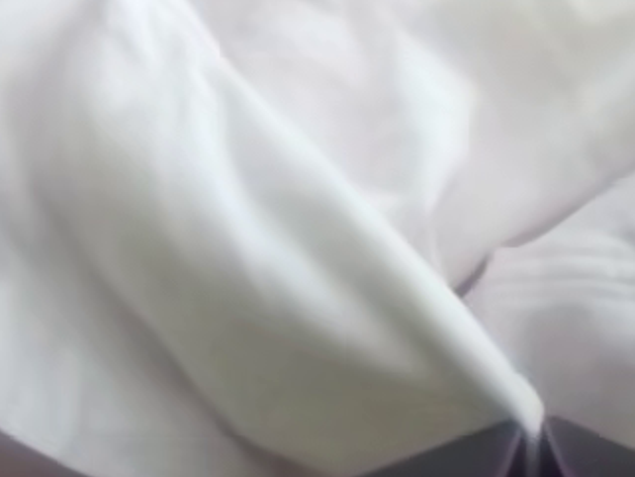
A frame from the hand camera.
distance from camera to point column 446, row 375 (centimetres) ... 11
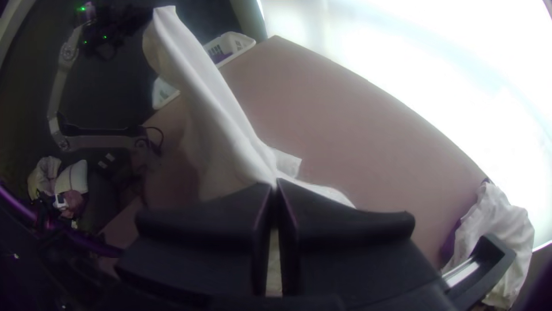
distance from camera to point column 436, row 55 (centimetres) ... 37
